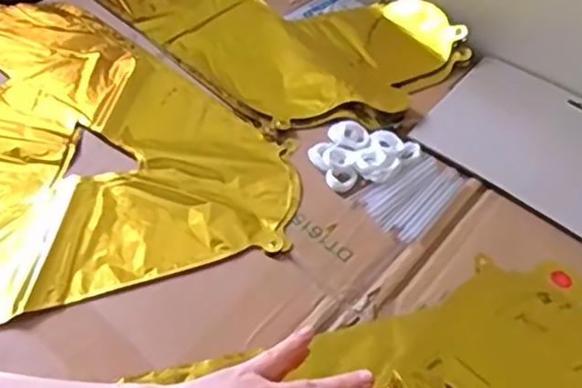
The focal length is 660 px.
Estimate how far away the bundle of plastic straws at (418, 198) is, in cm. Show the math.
Opposite edges: (442, 162), (379, 225)
Actual size ≈ 7.3 cm
Apparent size = √((442 − 379)² + (225 − 162)²) = 89 px
Depth = focal length × actual size ÷ apparent size = 660 × 7.3 ÷ 89 = 54.1 cm
